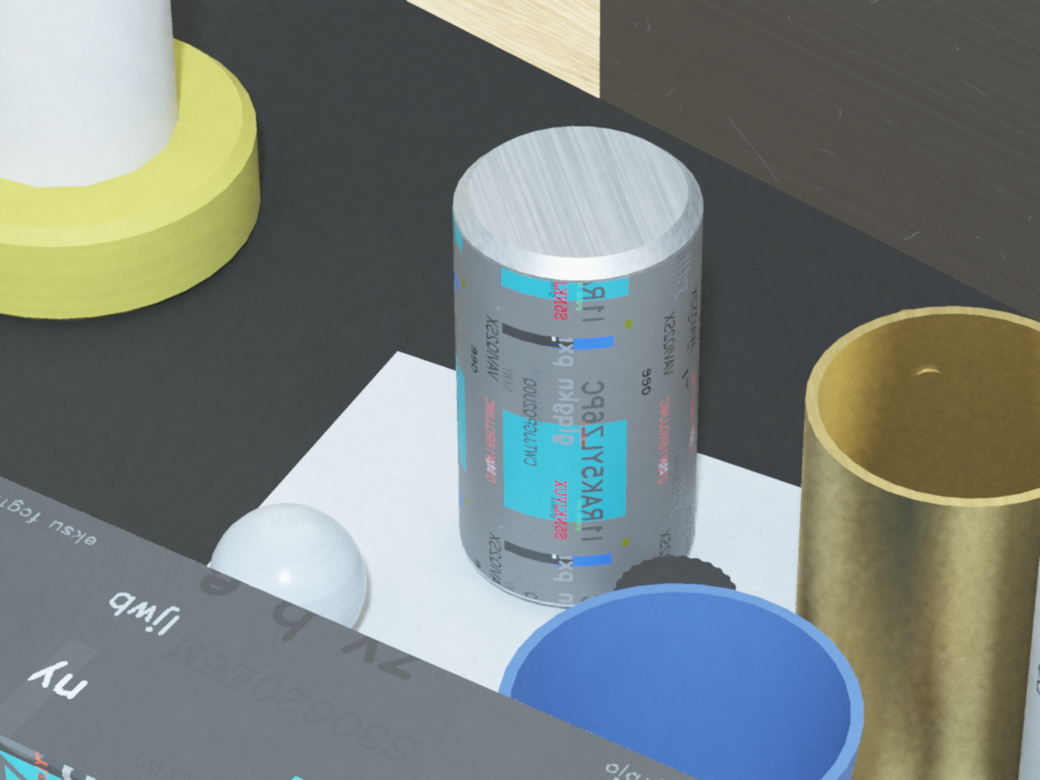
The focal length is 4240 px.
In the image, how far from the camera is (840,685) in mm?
991

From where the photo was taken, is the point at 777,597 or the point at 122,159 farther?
the point at 122,159

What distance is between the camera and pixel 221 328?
1.271 metres

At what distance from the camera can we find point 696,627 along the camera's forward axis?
101.7 centimetres

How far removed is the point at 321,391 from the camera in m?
1.247

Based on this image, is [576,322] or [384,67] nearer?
[576,322]

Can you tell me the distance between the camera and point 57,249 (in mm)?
1251

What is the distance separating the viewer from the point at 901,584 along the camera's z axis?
1051mm

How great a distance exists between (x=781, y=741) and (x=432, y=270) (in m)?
0.308

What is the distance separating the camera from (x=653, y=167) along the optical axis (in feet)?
3.688

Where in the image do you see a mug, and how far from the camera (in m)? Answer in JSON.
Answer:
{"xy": [925, 557], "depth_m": 1.043}

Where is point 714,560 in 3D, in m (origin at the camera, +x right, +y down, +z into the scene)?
(0.054, 0.048, 1.187)

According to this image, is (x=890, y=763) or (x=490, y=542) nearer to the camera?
(x=890, y=763)

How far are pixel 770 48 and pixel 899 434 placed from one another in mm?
534

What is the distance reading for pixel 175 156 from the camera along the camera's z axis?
127.8 cm

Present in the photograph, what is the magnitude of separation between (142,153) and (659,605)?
0.322 metres

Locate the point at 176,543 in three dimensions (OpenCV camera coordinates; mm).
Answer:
(-97, 43, 1195)

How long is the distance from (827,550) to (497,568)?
13.3 cm
